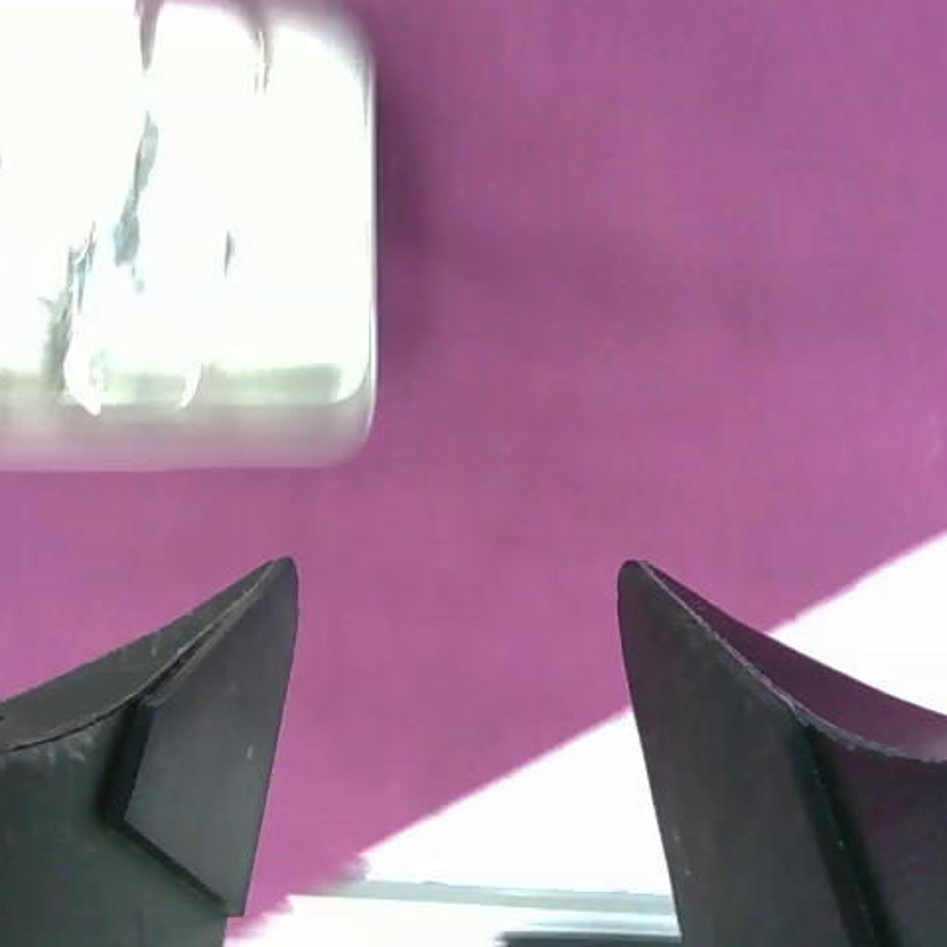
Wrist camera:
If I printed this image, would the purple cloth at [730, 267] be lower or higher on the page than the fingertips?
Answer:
higher
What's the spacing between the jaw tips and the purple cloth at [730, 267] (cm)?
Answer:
~12.1 cm
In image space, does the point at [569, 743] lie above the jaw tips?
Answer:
no
